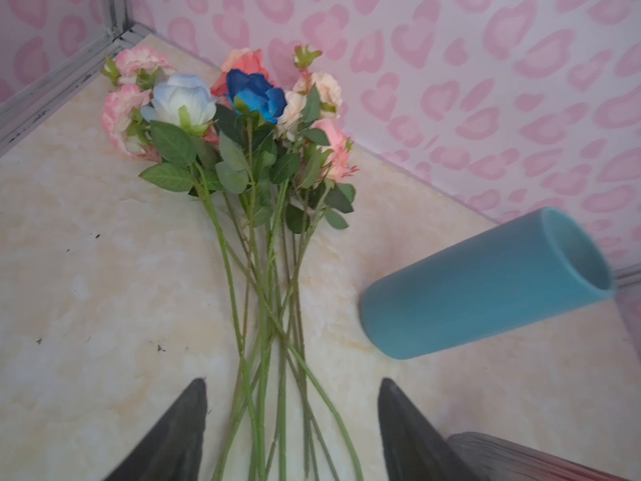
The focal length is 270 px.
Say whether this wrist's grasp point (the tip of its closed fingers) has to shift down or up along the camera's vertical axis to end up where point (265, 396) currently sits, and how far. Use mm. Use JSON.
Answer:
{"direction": "down", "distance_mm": 98}

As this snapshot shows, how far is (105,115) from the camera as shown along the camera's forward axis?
10.91 inches

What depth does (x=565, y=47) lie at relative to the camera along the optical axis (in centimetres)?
41.9

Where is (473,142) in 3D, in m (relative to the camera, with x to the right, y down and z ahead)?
(0.281, -0.171, 0.539)

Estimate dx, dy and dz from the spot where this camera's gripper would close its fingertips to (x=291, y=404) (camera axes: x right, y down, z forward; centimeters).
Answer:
(-2.1, 11.1, 18.9)

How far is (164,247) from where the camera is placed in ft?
0.95

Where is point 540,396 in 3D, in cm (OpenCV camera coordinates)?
(33.4, 22.5, 45.6)

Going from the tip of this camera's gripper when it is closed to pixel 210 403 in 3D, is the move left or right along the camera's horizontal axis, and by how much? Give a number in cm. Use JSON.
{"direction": "left", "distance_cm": 9.5}

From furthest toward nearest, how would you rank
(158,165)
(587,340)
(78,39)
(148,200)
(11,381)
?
1. (587,340)
2. (78,39)
3. (148,200)
4. (158,165)
5. (11,381)

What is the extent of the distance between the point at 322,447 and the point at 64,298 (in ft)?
0.94

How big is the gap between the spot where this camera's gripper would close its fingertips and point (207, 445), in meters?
0.21

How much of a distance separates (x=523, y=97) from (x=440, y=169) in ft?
0.53

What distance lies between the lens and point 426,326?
287 millimetres

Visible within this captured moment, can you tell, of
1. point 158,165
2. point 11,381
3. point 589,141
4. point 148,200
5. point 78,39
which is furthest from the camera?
point 589,141

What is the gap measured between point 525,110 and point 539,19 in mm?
126

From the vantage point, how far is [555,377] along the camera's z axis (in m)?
0.49

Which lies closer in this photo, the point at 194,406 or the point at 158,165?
the point at 194,406

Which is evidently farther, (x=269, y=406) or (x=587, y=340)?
(x=587, y=340)

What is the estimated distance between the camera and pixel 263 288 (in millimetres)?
308

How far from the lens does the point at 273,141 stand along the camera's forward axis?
1.100 feet

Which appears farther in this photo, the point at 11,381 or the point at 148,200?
the point at 148,200

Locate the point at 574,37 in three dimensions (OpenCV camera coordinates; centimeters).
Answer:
(34.2, -25.8, 41.0)

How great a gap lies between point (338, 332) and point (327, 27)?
16.94 inches

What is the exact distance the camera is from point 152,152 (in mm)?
311

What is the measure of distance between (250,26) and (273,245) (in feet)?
1.18

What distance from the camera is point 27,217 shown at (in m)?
0.24

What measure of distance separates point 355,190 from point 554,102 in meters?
0.34
